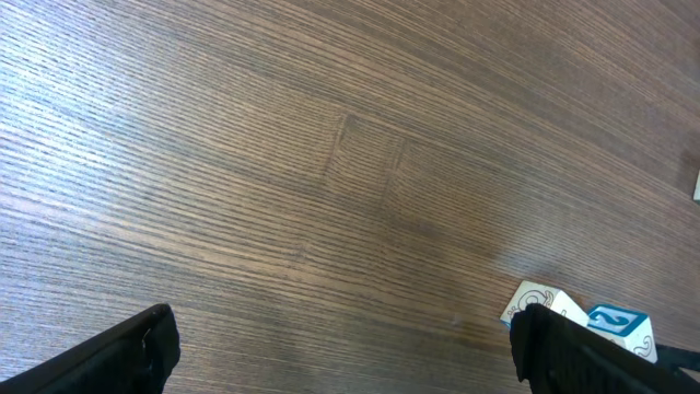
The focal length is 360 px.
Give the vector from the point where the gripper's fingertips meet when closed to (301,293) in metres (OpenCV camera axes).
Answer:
(-0.025, 0.016, 0.087)

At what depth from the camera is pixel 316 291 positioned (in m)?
0.185

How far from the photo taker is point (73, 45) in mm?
154

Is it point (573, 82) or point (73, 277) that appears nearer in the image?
point (73, 277)

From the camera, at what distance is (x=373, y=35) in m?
0.200

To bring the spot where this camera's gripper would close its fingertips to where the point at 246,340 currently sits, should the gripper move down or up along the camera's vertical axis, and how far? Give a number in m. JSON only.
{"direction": "down", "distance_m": 0.036}

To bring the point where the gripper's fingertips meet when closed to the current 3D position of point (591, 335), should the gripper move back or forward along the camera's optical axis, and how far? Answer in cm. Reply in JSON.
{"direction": "back", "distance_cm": 2.3}

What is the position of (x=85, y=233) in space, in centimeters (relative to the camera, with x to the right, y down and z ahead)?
(-11.6, 1.6, 15.3)

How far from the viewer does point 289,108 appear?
18.3 cm

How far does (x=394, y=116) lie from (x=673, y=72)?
0.833 ft

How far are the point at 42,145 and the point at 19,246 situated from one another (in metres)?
0.043

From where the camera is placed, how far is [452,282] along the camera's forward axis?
21.1 centimetres

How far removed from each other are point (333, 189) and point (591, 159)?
192mm

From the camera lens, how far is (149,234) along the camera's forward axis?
0.529 feet

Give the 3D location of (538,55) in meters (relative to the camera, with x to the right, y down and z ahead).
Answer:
(0.127, -0.096, 0.238)

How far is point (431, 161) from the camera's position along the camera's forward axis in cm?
20.9

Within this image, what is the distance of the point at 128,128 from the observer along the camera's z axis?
16.0 cm

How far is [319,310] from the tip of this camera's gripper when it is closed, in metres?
0.095

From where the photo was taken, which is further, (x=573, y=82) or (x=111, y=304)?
(x=573, y=82)

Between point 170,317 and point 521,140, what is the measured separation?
0.221m

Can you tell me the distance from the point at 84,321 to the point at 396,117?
0.590 feet

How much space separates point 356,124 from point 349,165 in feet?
0.076

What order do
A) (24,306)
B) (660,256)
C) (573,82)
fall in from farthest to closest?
(660,256) → (573,82) → (24,306)

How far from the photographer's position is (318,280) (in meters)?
0.186

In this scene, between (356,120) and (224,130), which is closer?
(224,130)

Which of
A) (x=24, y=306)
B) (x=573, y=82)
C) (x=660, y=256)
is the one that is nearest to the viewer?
(x=24, y=306)

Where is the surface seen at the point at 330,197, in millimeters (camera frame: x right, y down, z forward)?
(-11, 0, 189)
